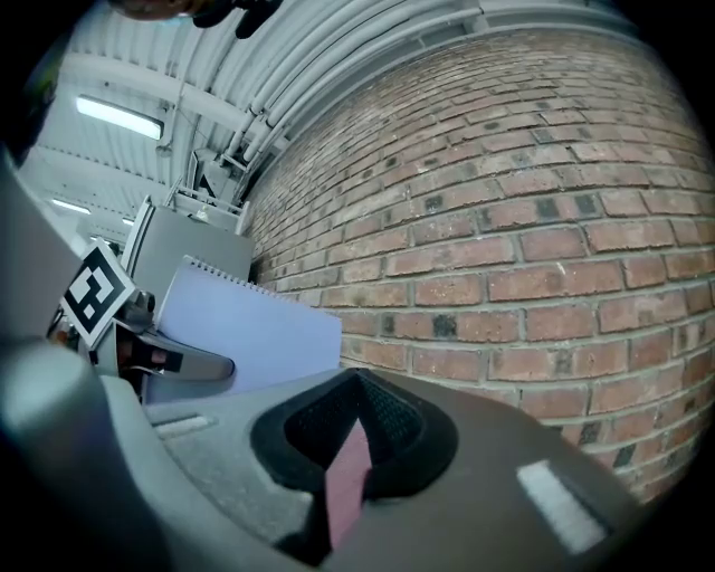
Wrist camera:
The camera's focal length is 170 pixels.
[request] How far is the spot at pixel (232,268) from me, looking through this camera?
[reply] 66.4 cm
[request] Report the depth value at the spot at pixel (511,249).
[reply] 20.5 cm
[request] Distance of the spot at pixel (298,358) from the lens?
[reply] 21.5 cm
[request] Which sits in front relative to the camera, the spot at pixel (343,310) or the spot at pixel (282,304)?
[reply] The spot at pixel (282,304)
